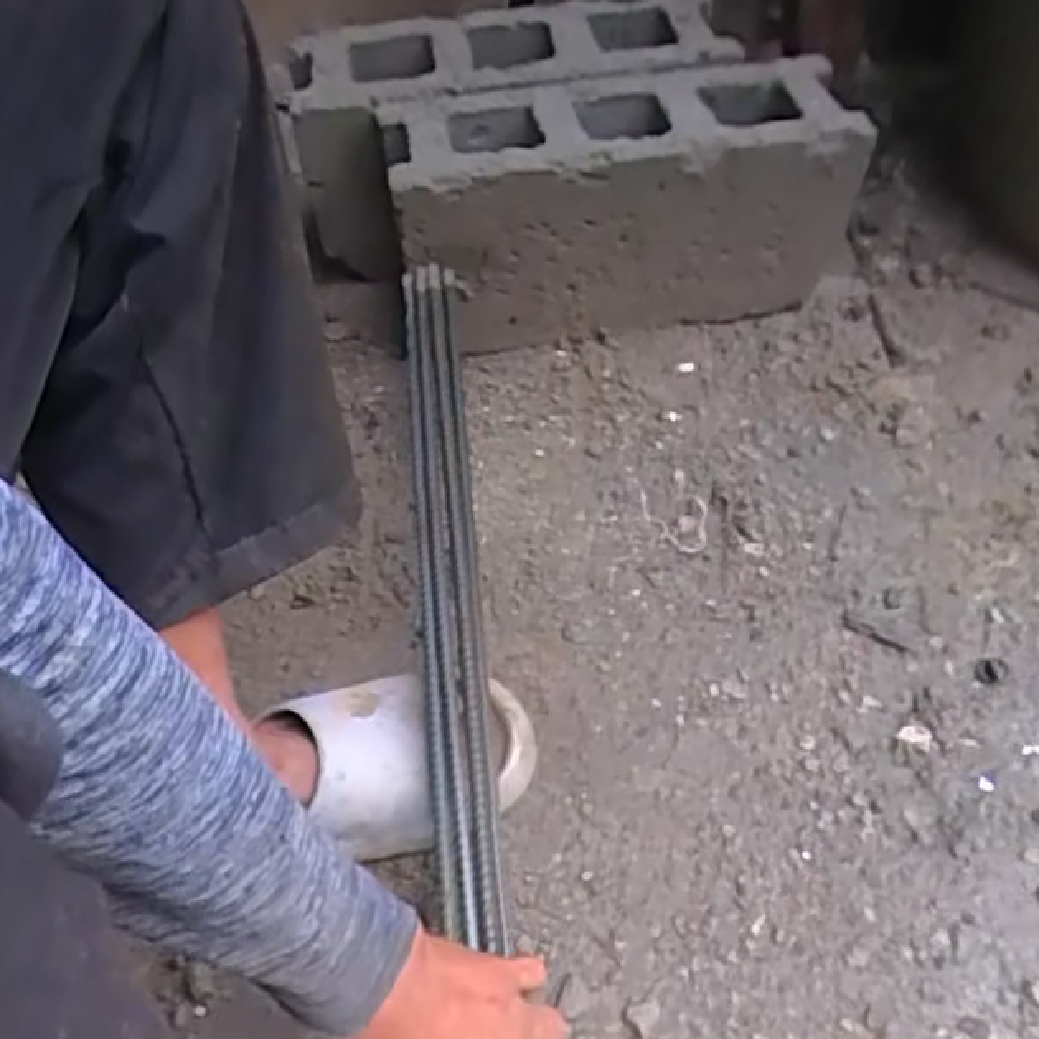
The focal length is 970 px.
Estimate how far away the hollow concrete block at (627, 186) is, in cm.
87.7
